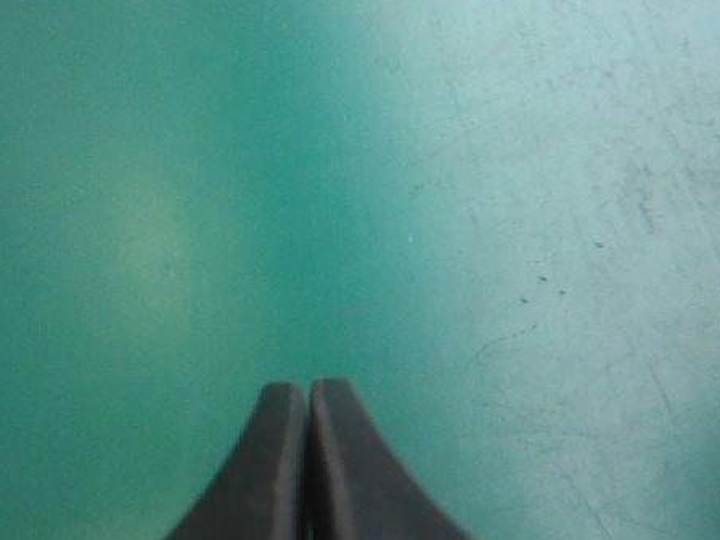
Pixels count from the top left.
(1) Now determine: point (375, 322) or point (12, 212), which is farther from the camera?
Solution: Point (12, 212)
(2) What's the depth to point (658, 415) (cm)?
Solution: Approx. 34.5 centimeters
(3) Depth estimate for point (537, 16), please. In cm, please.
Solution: Approx. 43.1 centimeters
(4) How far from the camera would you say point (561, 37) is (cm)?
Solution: Approx. 42.3 centimeters
